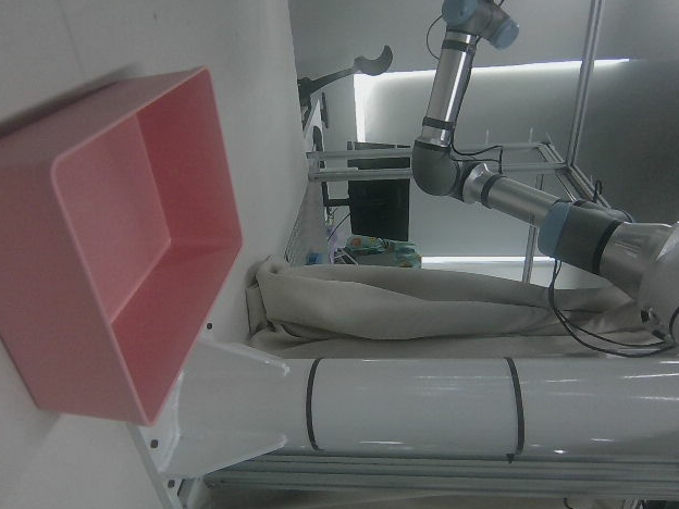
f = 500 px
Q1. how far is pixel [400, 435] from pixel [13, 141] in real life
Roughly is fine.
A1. The distance is about 0.51m.

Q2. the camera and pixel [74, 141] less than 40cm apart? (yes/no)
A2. Yes

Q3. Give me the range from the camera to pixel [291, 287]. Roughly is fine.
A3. 1.00m.

